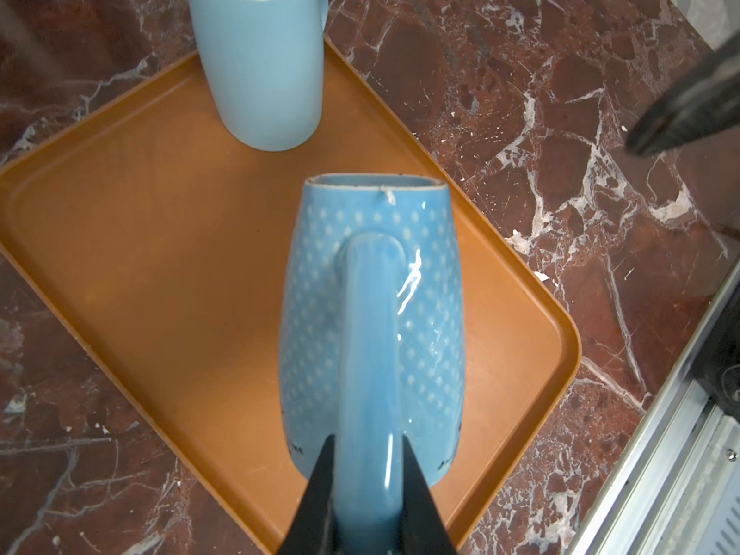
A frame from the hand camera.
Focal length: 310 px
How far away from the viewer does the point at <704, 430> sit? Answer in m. 0.287 meters.
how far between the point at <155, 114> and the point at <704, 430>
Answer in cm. 53.4 centimeters.
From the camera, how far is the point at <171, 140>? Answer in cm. 23.4 centimeters.
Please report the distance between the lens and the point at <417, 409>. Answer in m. 0.104 meters.
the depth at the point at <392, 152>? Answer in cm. 26.9 centimeters.
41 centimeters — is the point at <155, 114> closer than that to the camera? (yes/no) Yes.
